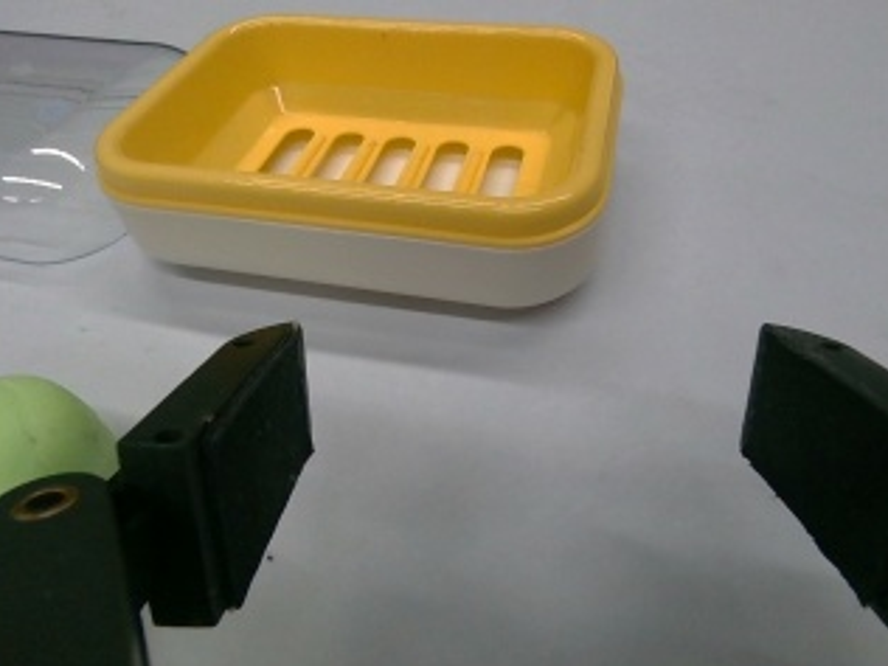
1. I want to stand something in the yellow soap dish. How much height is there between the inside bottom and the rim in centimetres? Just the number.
3
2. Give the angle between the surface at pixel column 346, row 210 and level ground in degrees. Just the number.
71
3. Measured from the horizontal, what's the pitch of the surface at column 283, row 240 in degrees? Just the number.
85
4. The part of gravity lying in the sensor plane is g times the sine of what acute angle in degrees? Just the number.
41
